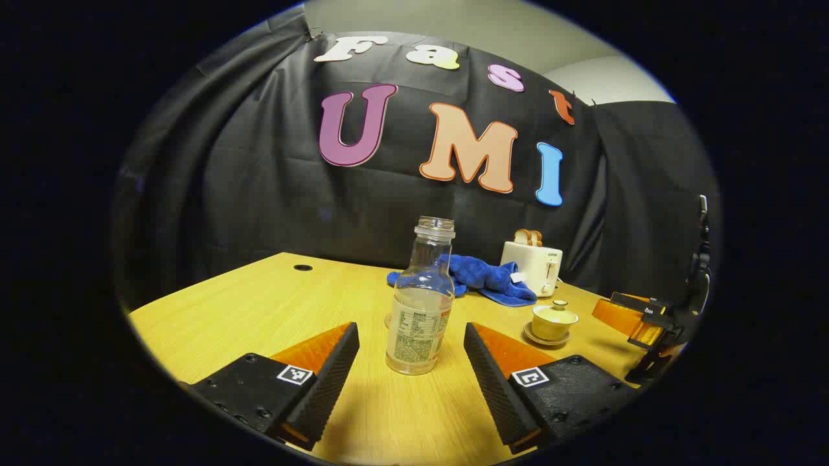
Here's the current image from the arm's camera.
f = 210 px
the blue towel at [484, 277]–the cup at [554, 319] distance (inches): 10
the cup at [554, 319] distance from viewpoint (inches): 9
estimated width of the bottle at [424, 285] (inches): 2
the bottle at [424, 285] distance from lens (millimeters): 170
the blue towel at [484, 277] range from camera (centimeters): 48
